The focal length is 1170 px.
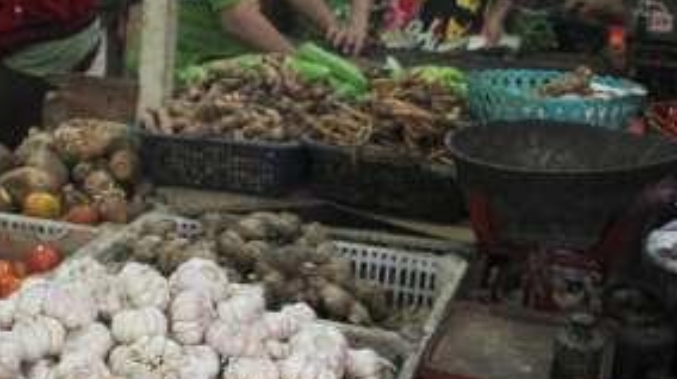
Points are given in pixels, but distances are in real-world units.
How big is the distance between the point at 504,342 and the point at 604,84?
1605 mm

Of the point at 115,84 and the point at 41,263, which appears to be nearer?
the point at 41,263

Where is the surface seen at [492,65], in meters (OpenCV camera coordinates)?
(0.68, -0.55, 5.29)

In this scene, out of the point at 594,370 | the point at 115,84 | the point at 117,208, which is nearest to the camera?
the point at 594,370

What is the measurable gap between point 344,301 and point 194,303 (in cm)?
47

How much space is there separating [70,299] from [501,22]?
386 centimetres

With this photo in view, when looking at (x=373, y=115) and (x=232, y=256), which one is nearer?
(x=232, y=256)

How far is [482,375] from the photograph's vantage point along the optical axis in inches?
100

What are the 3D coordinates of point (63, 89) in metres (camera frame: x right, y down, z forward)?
(-1.20, -0.44, 5.06)

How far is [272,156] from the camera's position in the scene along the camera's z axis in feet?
12.5

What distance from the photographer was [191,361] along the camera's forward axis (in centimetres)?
264

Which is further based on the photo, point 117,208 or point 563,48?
point 563,48

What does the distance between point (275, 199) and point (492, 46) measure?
2.32 metres

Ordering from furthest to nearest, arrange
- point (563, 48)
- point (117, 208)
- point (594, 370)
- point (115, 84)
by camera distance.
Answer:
point (563, 48) → point (115, 84) → point (117, 208) → point (594, 370)

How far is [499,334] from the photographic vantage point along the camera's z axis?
278 cm

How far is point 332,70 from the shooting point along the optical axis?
4.49 m

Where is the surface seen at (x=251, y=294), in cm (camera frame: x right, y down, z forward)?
(-22, 27, 296)

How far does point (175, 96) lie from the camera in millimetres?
4326

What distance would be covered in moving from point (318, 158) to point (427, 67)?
0.95 meters

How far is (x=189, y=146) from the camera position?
389cm

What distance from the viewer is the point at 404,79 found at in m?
4.34

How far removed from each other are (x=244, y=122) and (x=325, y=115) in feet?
0.95

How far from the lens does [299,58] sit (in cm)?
463
